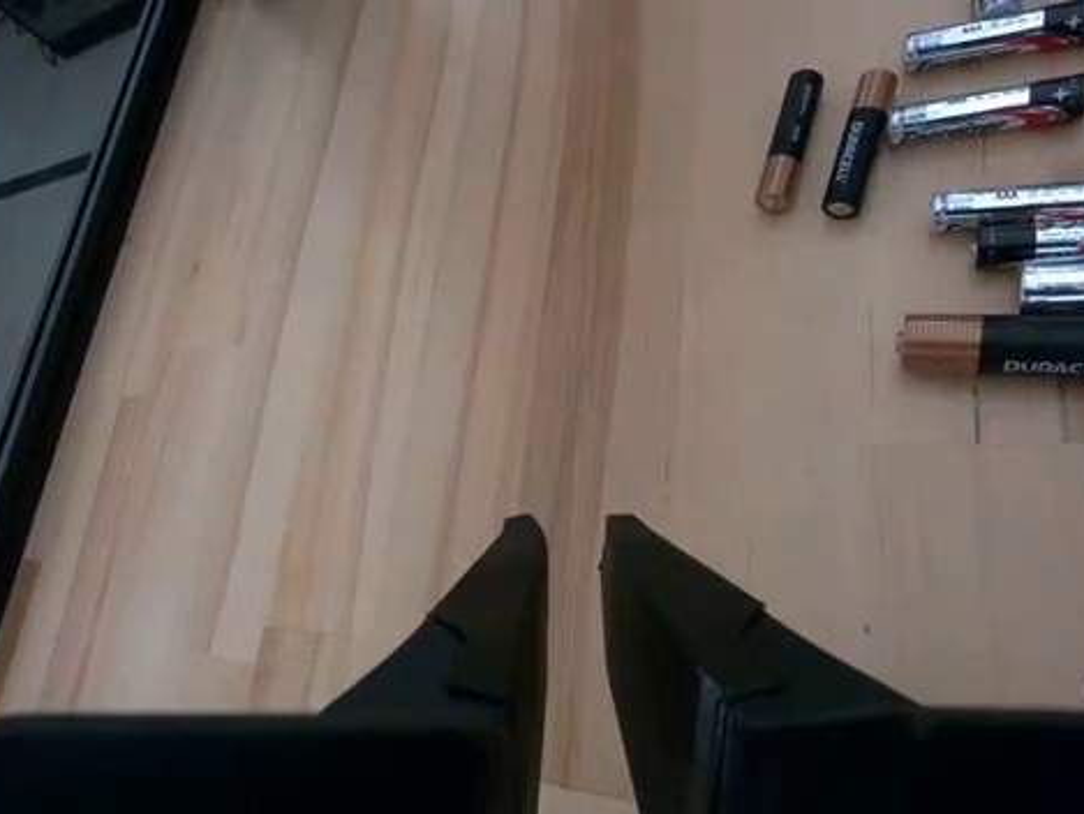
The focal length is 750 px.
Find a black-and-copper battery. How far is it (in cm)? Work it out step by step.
Location: (951, 345)
Endpoints: (1032, 376), (1033, 318)
Size in the image = sqrt((1033 - 1032)^2 + (376 - 318)^2) = 58 px
True size ≈ 1.3 cm
Depth = focal length * true size / size in the image = 750 * 1.3 / 58 = 16.8 cm
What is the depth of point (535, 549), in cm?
9.3
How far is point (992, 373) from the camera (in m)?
0.172
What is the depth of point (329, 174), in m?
0.322
